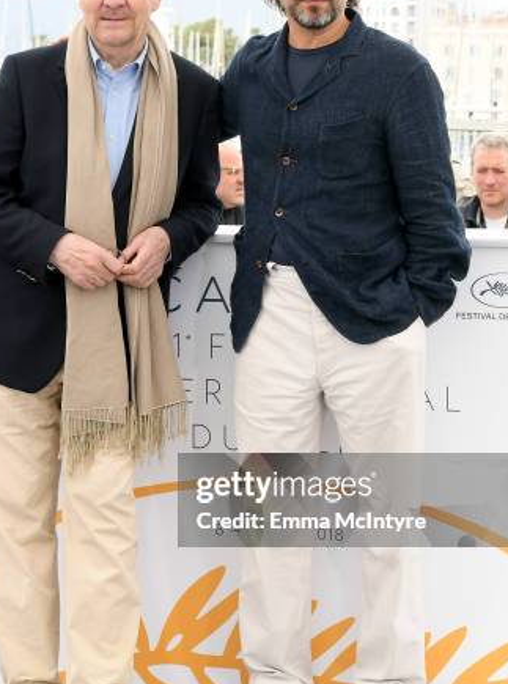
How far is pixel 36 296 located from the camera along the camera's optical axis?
314 centimetres

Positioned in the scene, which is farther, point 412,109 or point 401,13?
point 401,13

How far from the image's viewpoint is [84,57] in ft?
10.2

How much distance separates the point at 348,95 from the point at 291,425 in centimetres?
76

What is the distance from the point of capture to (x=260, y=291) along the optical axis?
3189 millimetres

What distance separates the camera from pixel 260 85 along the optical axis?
319 centimetres

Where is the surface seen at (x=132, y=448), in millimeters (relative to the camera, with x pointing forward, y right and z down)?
(3222, -281, 249)

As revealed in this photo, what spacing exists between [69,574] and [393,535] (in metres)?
0.77

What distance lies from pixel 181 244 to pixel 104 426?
0.46 metres

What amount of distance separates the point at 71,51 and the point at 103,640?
4.42 feet

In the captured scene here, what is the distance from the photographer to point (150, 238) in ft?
10.2

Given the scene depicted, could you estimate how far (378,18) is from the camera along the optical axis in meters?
12.6

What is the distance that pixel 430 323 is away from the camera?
10.4ft

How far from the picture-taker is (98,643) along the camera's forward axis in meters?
3.20

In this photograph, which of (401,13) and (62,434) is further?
(401,13)

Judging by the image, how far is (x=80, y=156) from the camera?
3.05 metres

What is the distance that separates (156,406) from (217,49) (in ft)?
31.0

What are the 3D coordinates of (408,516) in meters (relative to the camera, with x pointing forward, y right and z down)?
(3.33, 0.37, 0.42)

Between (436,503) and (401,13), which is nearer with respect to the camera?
(436,503)

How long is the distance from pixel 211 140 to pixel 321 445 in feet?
2.58

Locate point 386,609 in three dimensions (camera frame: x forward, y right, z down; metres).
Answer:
(3.29, 0.31, 0.63)
